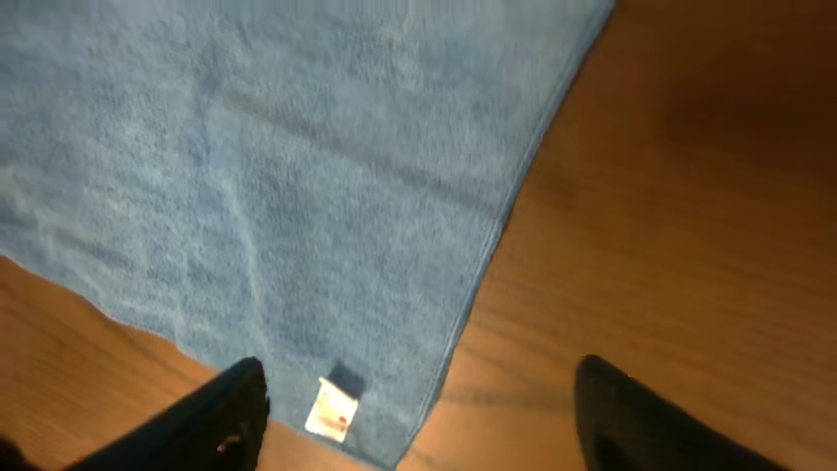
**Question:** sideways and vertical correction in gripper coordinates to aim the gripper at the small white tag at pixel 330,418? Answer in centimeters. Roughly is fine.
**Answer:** Left 5 centimeters; down 11 centimeters

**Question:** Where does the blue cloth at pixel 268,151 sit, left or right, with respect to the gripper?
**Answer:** Left

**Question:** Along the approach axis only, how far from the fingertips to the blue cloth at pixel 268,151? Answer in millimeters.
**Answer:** 130 millimeters

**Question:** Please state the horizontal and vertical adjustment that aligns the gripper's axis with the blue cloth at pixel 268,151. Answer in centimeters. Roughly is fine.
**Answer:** Left 7 centimeters; up 2 centimeters

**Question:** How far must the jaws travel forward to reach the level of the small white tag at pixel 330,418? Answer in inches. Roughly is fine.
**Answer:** 4 inches

